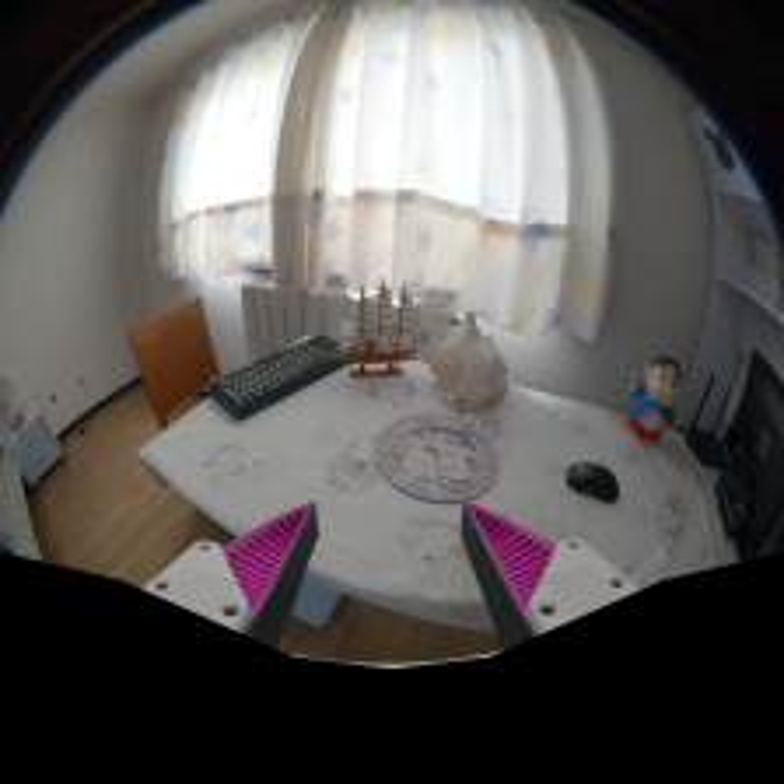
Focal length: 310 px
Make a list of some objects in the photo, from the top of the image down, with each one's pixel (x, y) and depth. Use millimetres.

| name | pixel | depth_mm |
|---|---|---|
| white radiator | [274, 316] | 1142 |
| wooden model ship | [390, 337] | 726 |
| brown wooden chair | [173, 351] | 889 |
| white conch shell | [470, 372] | 632 |
| black keyboard | [257, 386] | 597 |
| round purple placemat | [435, 456] | 524 |
| black computer mouse | [593, 481] | 444 |

